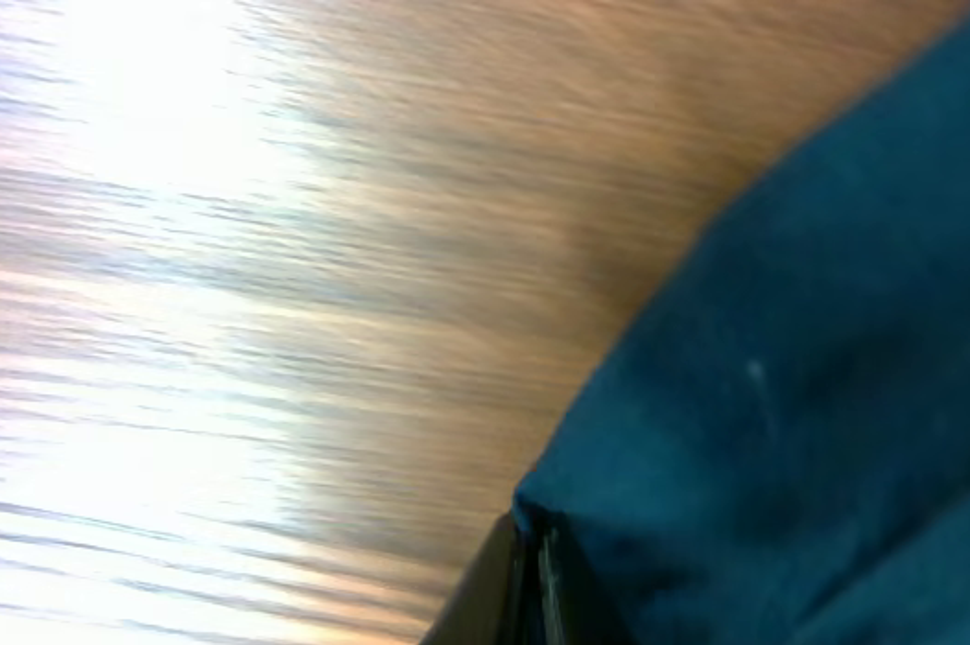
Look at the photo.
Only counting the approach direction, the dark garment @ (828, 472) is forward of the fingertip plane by 0.009 m.
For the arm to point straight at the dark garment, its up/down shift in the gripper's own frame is 0.007 m up.
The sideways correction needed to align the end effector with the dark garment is 0.050 m right.
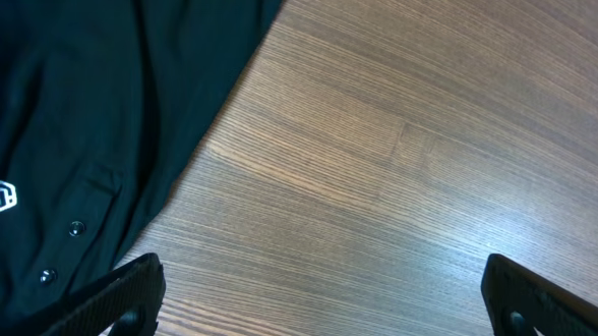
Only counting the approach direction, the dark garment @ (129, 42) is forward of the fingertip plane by 0.196 m.
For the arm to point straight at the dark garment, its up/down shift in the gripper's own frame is 0.038 m up.
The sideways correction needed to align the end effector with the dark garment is 0.153 m left.
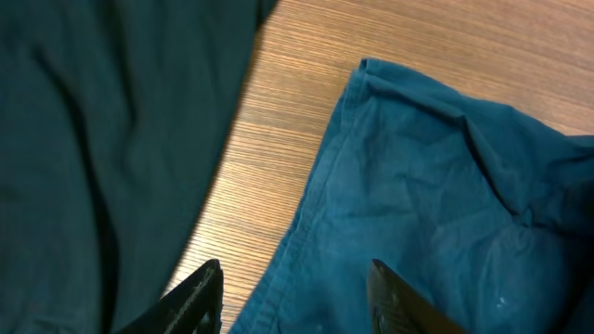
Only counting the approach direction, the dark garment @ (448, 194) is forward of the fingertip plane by 0.154 m.
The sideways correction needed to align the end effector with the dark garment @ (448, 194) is 0.132 m right.
